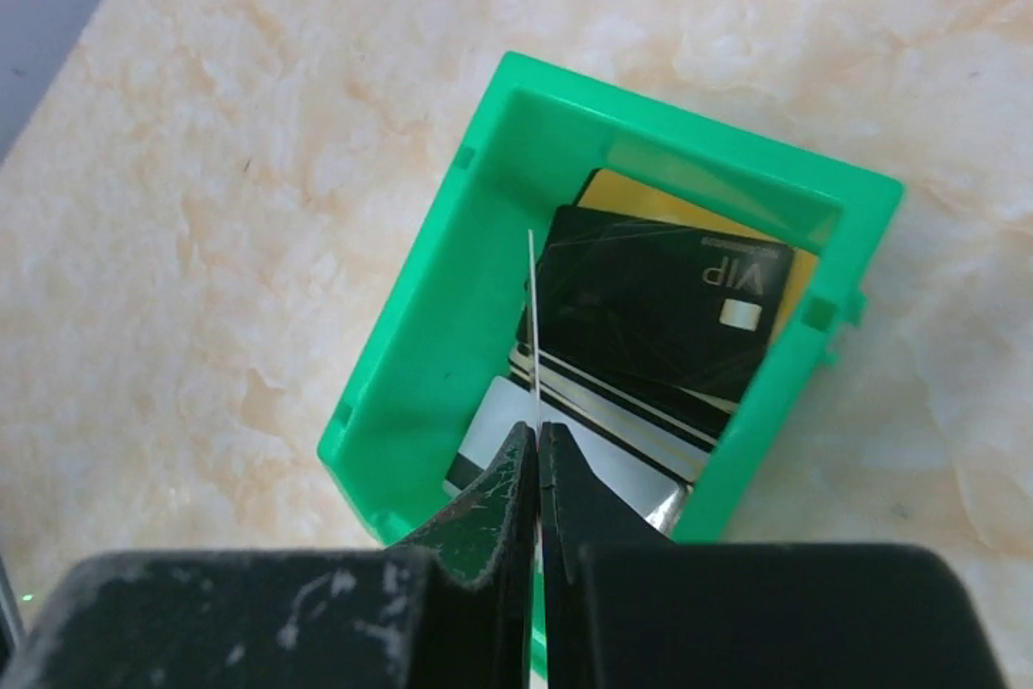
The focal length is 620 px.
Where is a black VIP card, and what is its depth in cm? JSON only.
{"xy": [659, 290], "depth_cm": 20.6}
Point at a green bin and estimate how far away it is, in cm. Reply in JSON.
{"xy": [561, 125], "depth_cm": 18.9}
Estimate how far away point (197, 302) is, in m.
0.35
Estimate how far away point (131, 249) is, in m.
0.38
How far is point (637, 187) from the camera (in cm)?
20.8
